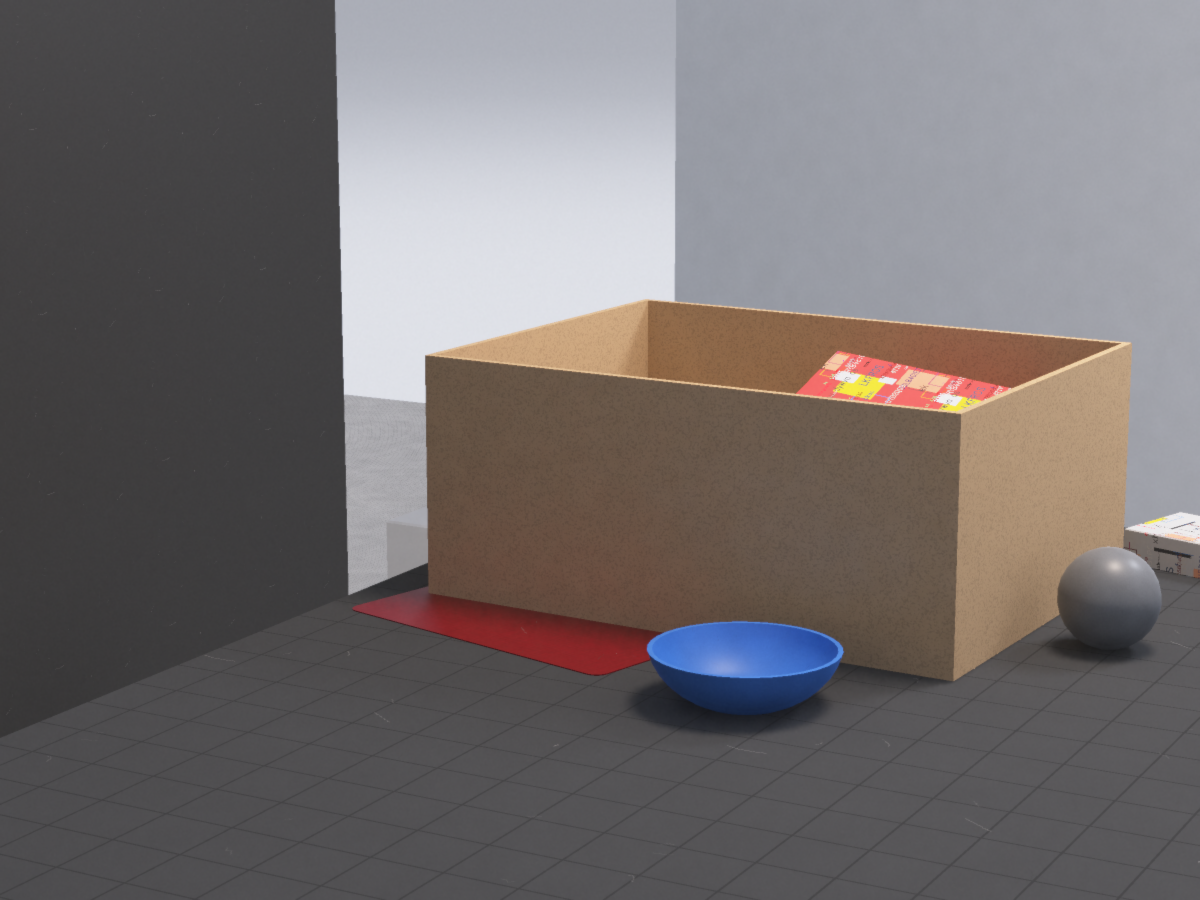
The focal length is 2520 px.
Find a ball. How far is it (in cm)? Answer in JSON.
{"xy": [1109, 598], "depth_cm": 160.2}
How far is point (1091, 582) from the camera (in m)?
1.61
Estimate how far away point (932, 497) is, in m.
1.55
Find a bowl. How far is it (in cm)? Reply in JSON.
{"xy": [745, 658], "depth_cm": 157.2}
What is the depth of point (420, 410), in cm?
725.0
